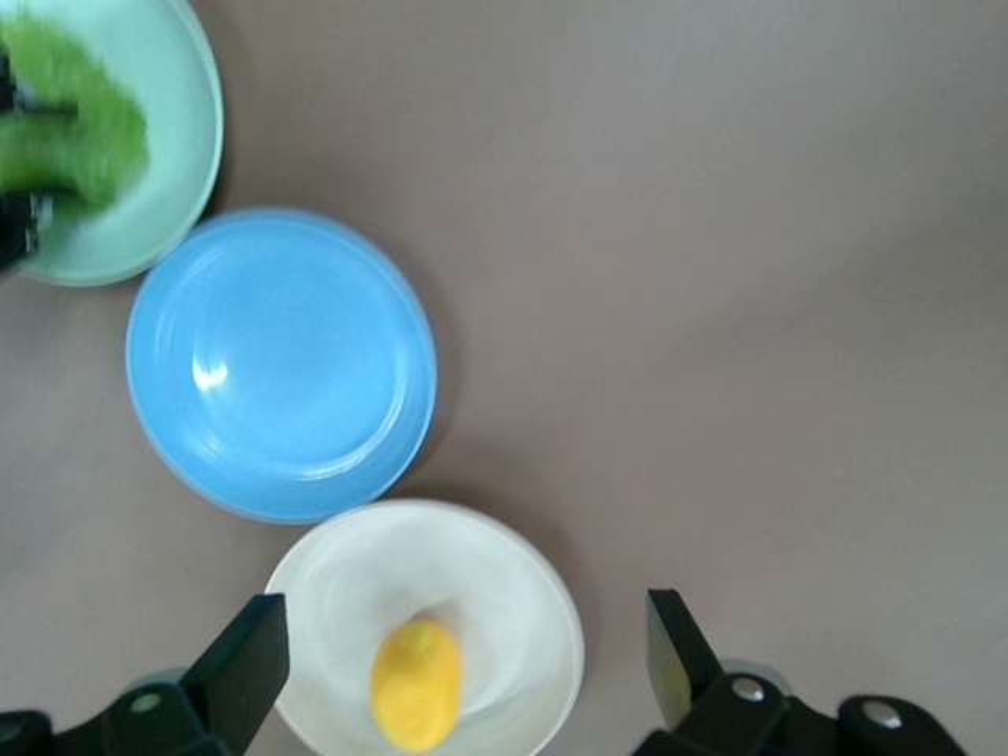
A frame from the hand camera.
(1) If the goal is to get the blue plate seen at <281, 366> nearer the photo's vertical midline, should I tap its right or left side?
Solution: left
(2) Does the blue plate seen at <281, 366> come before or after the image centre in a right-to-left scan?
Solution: after
